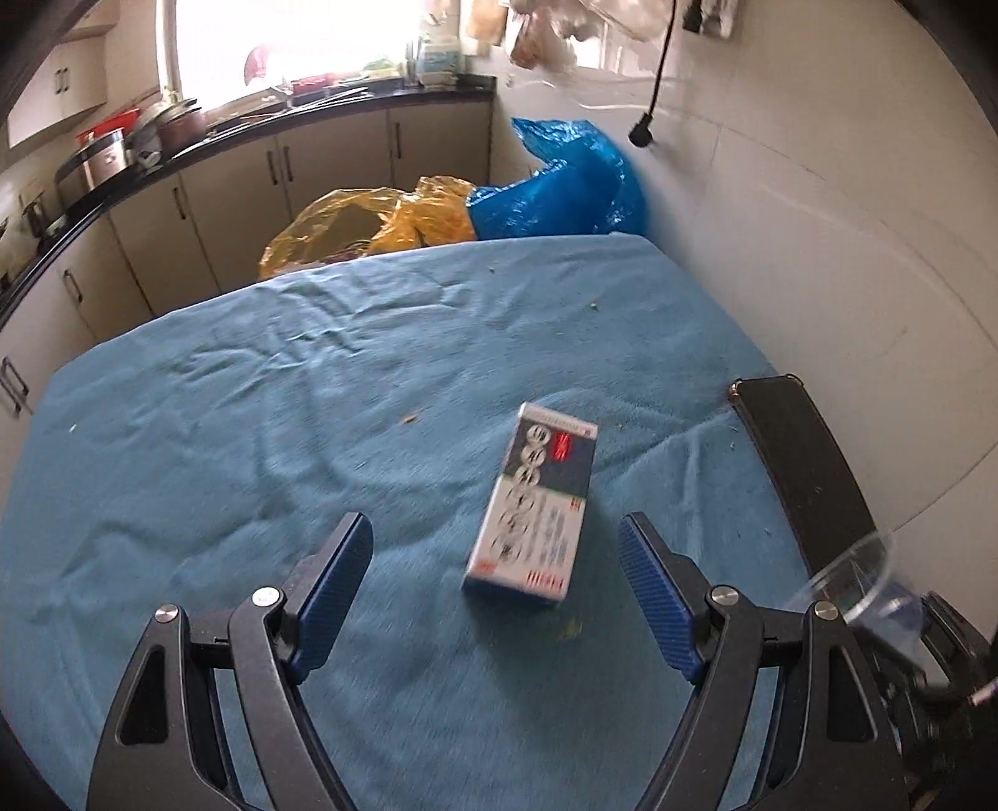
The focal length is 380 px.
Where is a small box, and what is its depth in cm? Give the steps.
Position in the image: (534, 502)
Endpoints: (491, 493), (584, 517)
Apparent span = sqrt((584 - 491)^2 + (517 - 493)^2) = 96 px
Real span ≈ 3.5 cm
Depth = focal length * real span / apparent span = 380 * 3.5 / 96 = 13.9 cm
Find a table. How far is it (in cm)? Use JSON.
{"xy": [249, 437], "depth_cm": 18.3}
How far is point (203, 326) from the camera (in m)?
0.240
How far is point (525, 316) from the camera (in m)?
0.257
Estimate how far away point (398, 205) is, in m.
0.574
